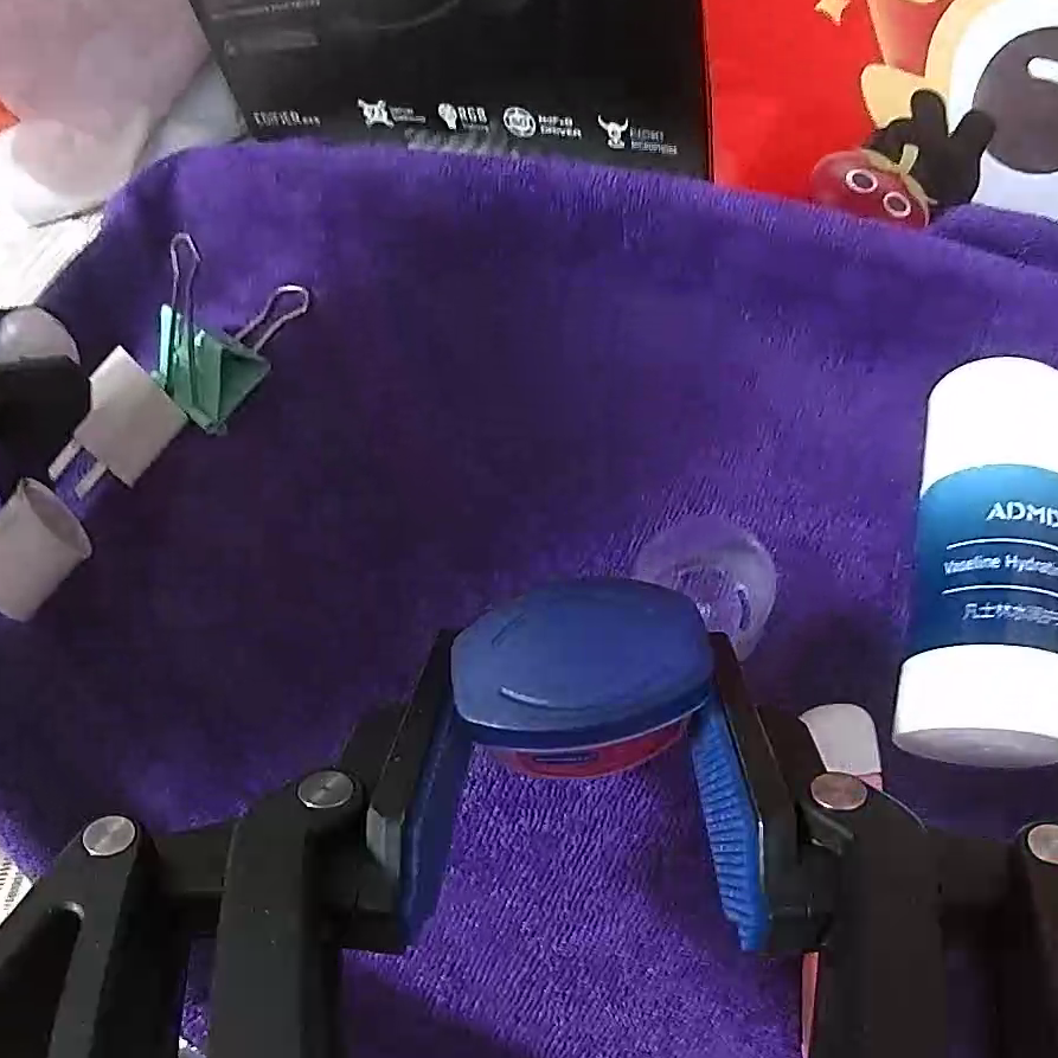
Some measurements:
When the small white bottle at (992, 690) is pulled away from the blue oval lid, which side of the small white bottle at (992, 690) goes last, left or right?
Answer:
left
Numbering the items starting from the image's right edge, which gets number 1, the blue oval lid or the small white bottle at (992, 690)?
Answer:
the small white bottle
